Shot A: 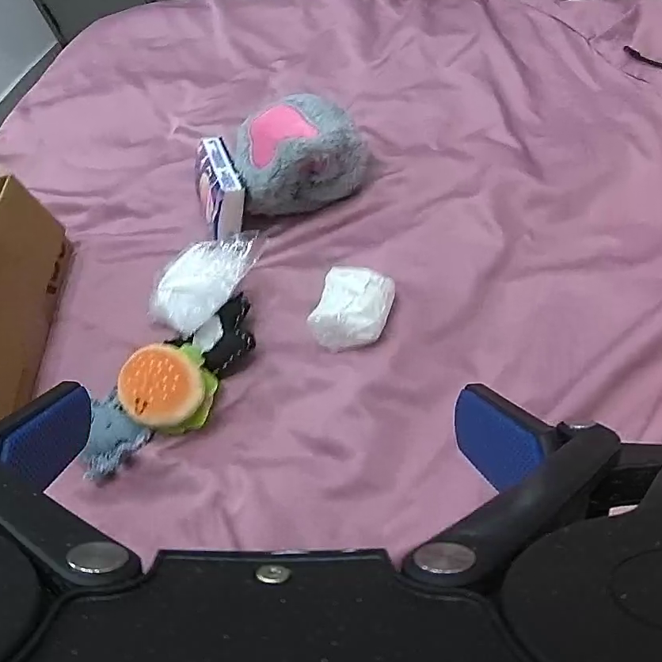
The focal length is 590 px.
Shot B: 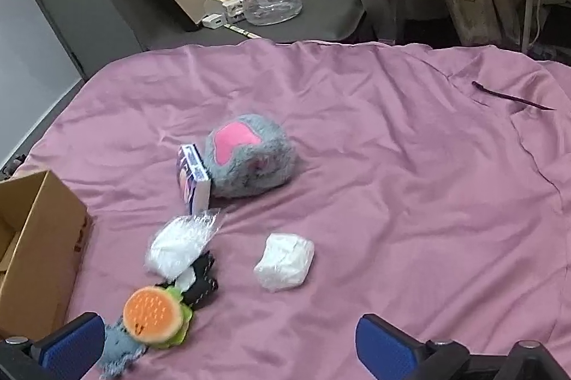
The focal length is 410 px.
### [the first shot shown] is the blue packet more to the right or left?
Left.

